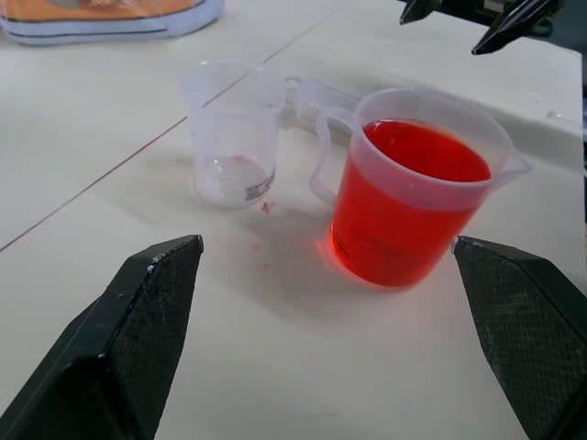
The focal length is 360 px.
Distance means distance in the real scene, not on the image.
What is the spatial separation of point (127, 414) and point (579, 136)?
519mm

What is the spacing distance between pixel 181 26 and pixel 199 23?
30 millimetres

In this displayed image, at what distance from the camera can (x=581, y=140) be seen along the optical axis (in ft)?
1.324

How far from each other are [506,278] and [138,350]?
2.93 inches

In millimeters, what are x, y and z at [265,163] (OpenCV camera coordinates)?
(-21, -46, 277)

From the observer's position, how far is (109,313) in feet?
0.200

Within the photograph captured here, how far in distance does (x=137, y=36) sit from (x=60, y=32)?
83 mm

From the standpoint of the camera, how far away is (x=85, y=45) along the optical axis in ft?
1.399

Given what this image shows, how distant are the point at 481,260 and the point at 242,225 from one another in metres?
0.207

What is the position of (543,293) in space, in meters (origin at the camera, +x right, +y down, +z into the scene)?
(0.047, 0.013, 0.066)

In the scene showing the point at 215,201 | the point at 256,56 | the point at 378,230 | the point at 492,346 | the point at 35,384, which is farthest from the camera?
the point at 256,56

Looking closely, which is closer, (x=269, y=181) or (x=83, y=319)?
(x=83, y=319)

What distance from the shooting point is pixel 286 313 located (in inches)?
8.96

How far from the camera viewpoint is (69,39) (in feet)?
1.370

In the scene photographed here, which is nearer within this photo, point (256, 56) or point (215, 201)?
point (215, 201)

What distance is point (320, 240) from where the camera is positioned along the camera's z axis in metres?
0.273

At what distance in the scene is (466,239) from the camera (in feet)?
0.311

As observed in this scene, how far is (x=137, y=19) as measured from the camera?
16.98 inches

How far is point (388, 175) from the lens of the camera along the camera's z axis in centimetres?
18.7

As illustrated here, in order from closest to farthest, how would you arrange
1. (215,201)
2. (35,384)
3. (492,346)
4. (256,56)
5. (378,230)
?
1. (35,384)
2. (492,346)
3. (378,230)
4. (215,201)
5. (256,56)

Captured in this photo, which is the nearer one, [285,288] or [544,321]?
[544,321]

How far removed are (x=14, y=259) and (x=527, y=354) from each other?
0.278 meters

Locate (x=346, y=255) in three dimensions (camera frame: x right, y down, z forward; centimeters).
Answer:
(3.7, 2.2, 24.8)
